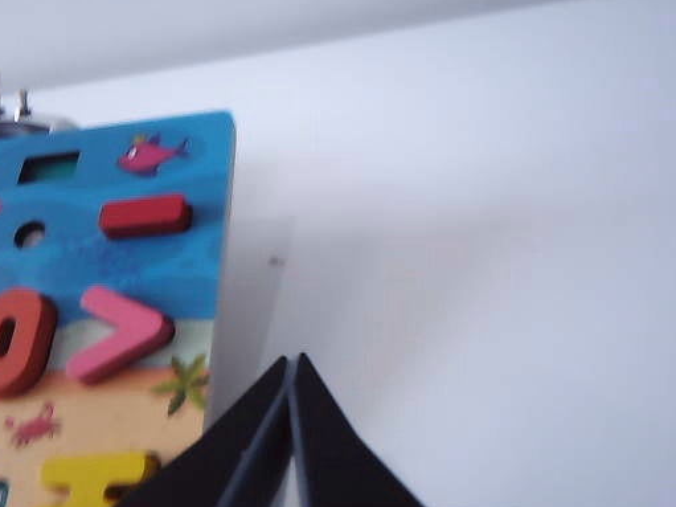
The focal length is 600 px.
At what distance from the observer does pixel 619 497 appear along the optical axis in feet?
0.592

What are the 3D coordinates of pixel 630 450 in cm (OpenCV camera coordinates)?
(9.2, 6.2, 19.1)

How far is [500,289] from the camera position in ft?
0.836

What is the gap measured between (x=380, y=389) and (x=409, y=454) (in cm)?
2.9

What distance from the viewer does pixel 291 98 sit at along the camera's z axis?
437 millimetres

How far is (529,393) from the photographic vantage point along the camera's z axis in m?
0.213

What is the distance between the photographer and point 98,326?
213 millimetres

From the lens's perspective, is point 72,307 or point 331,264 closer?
point 72,307

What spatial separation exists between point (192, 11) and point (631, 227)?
406mm

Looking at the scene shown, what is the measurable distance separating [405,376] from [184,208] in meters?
0.104

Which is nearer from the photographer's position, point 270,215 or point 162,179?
point 162,179

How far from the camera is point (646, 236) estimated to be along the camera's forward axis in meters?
0.266

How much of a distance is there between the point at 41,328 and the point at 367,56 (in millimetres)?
345

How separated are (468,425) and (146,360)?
11.3 centimetres

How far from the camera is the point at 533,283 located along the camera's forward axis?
0.833ft

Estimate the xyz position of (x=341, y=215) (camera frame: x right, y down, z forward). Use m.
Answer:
(0.002, -0.020, 0.313)

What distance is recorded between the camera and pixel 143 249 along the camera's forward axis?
22.6 cm

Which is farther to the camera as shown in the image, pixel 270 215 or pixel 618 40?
pixel 618 40

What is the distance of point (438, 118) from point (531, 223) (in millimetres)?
119

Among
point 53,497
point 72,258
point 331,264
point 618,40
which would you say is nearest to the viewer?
point 53,497

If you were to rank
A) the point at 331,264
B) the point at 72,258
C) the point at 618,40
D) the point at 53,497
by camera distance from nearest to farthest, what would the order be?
the point at 53,497, the point at 72,258, the point at 331,264, the point at 618,40

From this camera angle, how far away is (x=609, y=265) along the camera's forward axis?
0.256 metres

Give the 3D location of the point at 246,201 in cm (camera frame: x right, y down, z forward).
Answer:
(-5.2, -2.9, 33.9)
